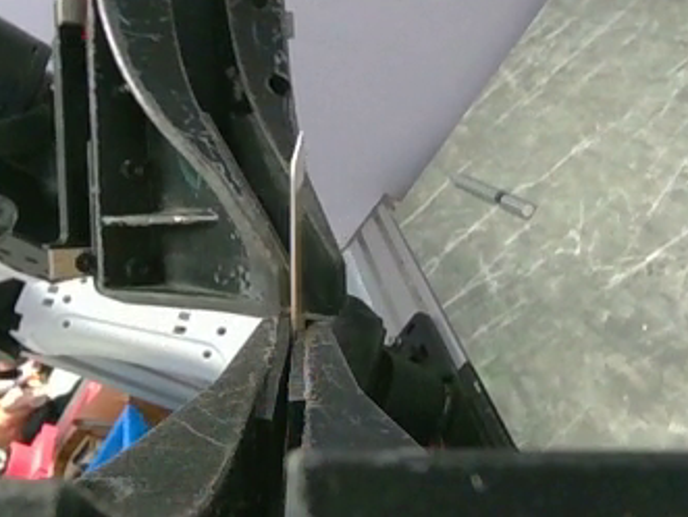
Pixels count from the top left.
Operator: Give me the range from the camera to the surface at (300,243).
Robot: ~19.5 centimetres
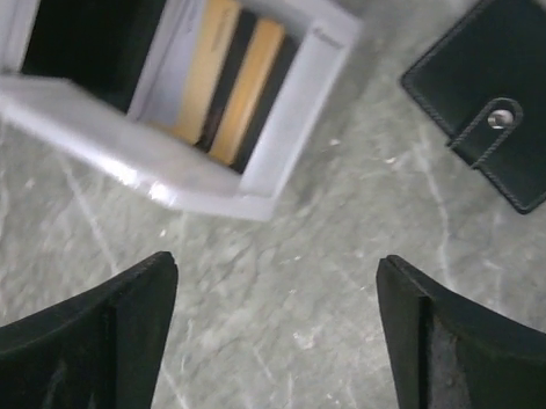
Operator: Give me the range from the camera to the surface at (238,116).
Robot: ~27.2 centimetres
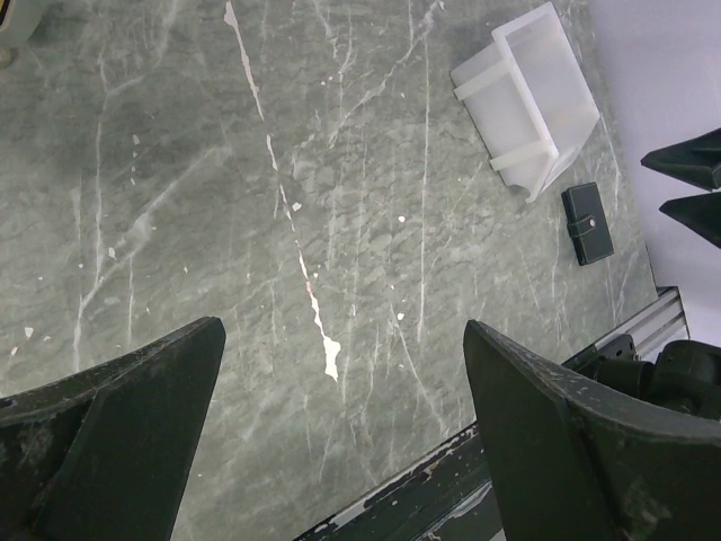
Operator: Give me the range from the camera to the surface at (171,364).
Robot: ~11.7 centimetres
